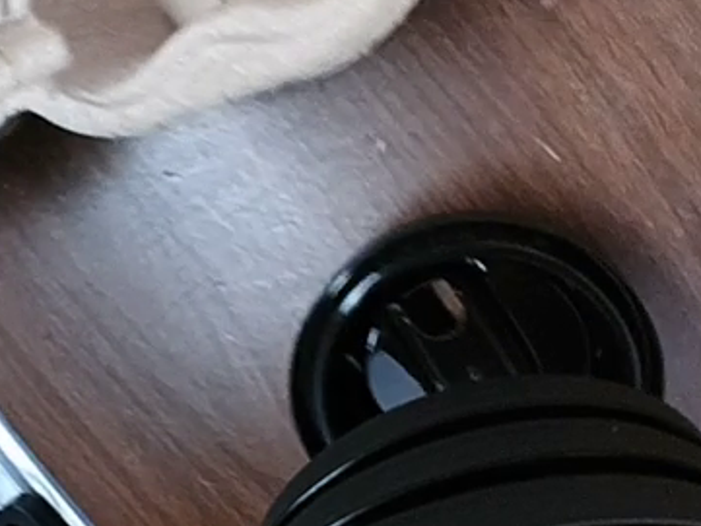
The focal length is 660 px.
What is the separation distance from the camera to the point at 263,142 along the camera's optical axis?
0.167 metres

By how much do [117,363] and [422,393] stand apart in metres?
0.100

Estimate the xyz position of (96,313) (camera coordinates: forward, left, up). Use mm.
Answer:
(193, 78, -15)

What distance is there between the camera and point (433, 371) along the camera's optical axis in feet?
0.503

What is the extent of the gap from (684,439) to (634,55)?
9.5 centimetres

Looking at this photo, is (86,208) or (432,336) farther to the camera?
(86,208)

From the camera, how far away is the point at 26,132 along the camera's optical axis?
181 millimetres

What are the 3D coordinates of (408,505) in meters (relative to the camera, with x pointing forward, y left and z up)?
(0.076, -0.007, -0.029)

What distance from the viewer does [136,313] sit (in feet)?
0.621

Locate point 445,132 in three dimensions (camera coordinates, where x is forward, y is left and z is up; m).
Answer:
(0.157, -0.023, 0.031)

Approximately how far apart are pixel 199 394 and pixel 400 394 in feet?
0.222

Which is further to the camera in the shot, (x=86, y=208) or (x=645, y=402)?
(x=86, y=208)

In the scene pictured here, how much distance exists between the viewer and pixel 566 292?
145mm

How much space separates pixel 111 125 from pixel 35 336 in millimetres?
107

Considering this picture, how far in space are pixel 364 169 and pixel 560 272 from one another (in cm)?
5.4

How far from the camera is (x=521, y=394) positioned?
8.9 cm

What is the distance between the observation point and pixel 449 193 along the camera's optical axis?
0.161 m

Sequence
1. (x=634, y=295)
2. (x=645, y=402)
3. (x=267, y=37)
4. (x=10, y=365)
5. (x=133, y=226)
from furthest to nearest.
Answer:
(x=10, y=365)
(x=133, y=226)
(x=634, y=295)
(x=267, y=37)
(x=645, y=402)

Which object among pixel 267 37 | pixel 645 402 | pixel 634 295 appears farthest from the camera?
pixel 634 295

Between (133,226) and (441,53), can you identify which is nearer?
(441,53)

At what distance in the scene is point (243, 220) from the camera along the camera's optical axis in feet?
0.571

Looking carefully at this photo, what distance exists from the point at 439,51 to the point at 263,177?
55mm

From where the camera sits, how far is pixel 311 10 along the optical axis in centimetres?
11.4
